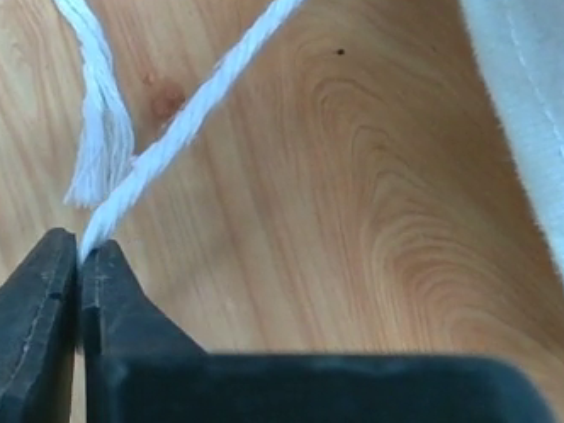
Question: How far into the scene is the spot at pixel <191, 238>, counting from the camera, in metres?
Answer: about 0.185 metres

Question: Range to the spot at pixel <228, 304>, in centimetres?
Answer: about 18.2 centimetres

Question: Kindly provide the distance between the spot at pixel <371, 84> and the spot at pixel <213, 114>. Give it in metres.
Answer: about 0.047 metres

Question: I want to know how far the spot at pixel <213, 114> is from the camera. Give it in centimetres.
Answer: about 19.8 centimetres

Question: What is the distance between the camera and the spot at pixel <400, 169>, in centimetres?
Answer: about 20.8 centimetres

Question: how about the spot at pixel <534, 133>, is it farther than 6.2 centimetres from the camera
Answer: yes

